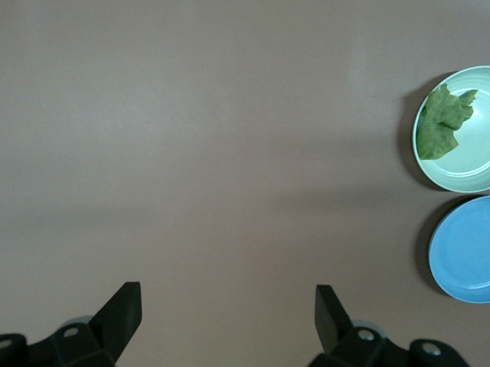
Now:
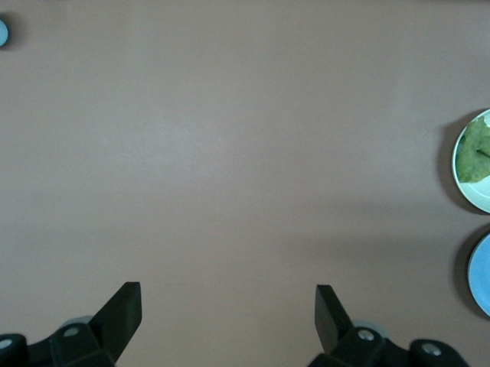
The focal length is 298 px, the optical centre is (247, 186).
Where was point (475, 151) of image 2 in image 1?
[437, 124]
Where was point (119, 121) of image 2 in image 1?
[28, 114]
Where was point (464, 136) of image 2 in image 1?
[425, 107]
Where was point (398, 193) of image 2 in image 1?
[356, 174]
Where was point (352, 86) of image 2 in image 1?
[299, 54]
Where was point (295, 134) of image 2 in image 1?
[237, 116]
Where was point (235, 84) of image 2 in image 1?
[161, 60]
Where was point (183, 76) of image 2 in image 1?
[97, 53]
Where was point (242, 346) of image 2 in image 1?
[202, 344]
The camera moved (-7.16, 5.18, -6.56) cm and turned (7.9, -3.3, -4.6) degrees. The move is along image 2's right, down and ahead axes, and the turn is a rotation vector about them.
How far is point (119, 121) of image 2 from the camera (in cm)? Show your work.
In image 1: (28, 114)
Lens distortion: small
Corrected for the turn = (28, 114) rotated by (-7.9, 3.3, 4.6) degrees = (63, 143)
Parallax in x = 63 - 119 = -56 px
Pixels from centre = 63 - 247 = -184 px
Depth = (focal length * move right - pixels from centre * move ahead) / parallax = (298 * (-7.16) - (-184) * (-6.56)) / (-56) = (-2133.68 - 1207.04) / (-56) = -3340.72 / (-56) = 59.7 cm
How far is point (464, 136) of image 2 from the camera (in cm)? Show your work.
In image 1: (425, 107)
Lens distortion: small
Corrected for the turn = (425, 107) rotated by (-7.9, 3.3, 4.6) degrees = (449, 163)
Parallax in y = 163 - 136 = 27 px
Pixels from centre = 163 - 186 = -23 px
Depth = (focal length * move down - pixels from centre * move ahead) / parallax = (298 * 5.18 - (-23) * (-6.56)) / 27 = (1543.64 - 150.88) / 27 = 1392.76 / 27 = 51.6 cm
